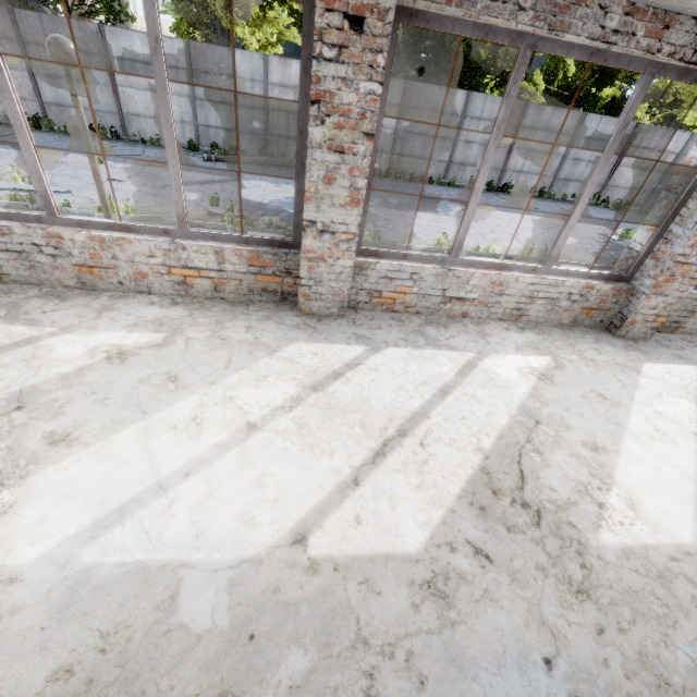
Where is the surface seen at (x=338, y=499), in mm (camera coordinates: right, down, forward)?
(-75, 1090, 2520)

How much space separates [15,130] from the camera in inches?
125

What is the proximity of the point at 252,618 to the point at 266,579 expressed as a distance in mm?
191

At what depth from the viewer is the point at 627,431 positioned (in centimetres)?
350

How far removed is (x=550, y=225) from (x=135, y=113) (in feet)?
58.8

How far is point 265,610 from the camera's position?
1953 mm

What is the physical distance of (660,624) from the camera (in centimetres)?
218

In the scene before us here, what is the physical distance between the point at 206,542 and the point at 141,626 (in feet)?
1.55

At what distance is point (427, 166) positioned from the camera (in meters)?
17.1

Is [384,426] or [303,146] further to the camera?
[303,146]

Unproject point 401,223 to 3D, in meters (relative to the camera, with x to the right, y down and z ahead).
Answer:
(1.74, -4.10, 11.47)

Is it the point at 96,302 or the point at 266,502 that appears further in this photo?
the point at 96,302

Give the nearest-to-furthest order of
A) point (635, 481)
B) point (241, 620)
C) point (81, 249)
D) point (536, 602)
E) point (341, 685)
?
point (341, 685)
point (241, 620)
point (536, 602)
point (635, 481)
point (81, 249)

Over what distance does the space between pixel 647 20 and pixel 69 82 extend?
6115mm

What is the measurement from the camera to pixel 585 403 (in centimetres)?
375

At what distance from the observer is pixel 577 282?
4602 mm

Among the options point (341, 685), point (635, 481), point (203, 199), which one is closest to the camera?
point (341, 685)

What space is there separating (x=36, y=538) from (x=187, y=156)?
52.8ft

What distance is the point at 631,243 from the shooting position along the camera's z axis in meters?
4.82

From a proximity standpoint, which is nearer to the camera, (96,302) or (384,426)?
(384,426)

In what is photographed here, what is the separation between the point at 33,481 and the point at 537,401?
4.32 meters

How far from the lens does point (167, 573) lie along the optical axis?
202 centimetres

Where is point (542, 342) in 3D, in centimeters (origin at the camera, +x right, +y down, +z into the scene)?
(257, -8, 461)
